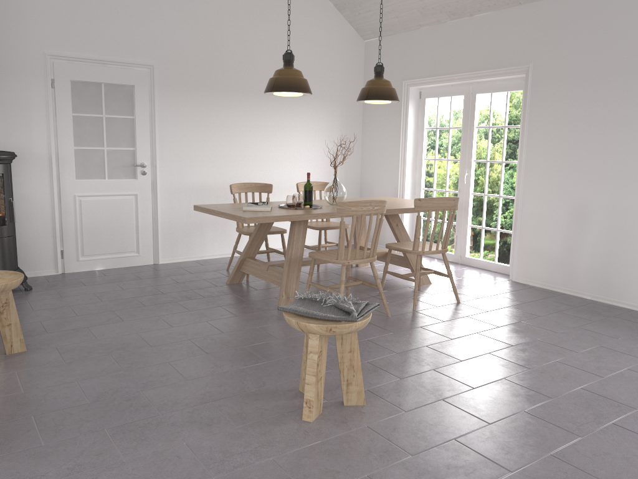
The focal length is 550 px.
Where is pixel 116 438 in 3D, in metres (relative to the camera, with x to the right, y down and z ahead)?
(-0.88, 0.86, 2.39)

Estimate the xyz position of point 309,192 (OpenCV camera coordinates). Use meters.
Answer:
(-0.08, -0.41, 4.85)

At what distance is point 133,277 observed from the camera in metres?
5.31

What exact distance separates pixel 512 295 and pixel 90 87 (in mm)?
4422

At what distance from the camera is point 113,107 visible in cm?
549

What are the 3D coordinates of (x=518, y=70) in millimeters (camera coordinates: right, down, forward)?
(1916, -1628, 5319)

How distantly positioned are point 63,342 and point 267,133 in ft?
12.0

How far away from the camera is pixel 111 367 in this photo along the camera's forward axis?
10.4ft

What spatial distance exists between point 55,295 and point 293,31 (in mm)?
3954

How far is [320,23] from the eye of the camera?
263 inches

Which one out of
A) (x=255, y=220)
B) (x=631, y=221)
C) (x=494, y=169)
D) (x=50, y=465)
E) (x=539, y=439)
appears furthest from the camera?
(x=494, y=169)

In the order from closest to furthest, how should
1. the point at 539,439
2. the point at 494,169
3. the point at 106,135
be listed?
the point at 539,439
the point at 106,135
the point at 494,169

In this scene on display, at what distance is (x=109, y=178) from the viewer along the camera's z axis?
5571 mm

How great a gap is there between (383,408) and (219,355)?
1132 millimetres

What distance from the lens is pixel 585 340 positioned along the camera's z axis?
12.4 ft

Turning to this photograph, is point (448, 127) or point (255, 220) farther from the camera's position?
point (448, 127)

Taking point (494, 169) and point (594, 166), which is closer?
point (594, 166)

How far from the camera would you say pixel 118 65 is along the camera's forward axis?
5.45m

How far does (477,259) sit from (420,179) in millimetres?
1254

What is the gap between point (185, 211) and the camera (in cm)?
605

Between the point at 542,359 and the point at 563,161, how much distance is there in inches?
89.9

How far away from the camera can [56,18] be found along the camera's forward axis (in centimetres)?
507
